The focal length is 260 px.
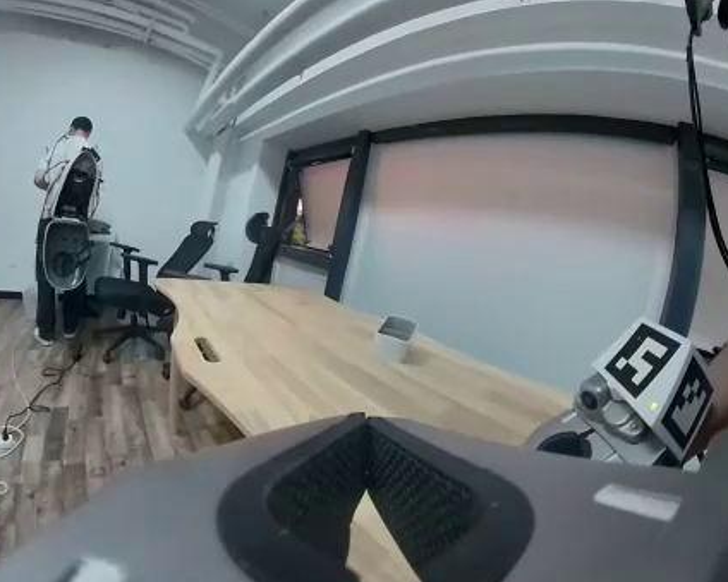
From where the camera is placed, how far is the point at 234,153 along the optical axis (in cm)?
243.5

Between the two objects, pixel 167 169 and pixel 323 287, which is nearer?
pixel 323 287

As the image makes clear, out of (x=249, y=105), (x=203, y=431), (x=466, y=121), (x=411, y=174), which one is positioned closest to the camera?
(x=203, y=431)

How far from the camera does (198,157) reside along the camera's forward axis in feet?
8.074

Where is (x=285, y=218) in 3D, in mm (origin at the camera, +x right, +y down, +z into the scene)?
(-727, -674, 2309)

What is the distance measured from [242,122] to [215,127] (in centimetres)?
35.7

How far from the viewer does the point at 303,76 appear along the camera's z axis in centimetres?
143.0

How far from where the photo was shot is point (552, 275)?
96.6cm

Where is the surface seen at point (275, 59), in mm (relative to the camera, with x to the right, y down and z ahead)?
(-560, -1480, 1270)

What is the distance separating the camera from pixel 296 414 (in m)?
0.360

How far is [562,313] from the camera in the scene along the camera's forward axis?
3.067 feet

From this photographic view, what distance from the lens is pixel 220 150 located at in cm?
232.0

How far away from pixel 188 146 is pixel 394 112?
2.461 m

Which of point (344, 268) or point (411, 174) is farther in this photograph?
point (344, 268)

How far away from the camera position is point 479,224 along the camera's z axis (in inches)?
46.65

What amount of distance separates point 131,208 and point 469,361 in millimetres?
3232

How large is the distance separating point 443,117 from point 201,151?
2696 millimetres

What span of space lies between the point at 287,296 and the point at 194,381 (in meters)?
0.773

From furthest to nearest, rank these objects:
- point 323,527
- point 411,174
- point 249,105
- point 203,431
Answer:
point 249,105, point 411,174, point 203,431, point 323,527

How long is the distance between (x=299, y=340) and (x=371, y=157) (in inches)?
57.69

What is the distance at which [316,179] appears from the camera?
2.100m

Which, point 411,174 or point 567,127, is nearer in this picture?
point 567,127

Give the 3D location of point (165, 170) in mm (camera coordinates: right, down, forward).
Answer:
(-2142, -1304, 2244)
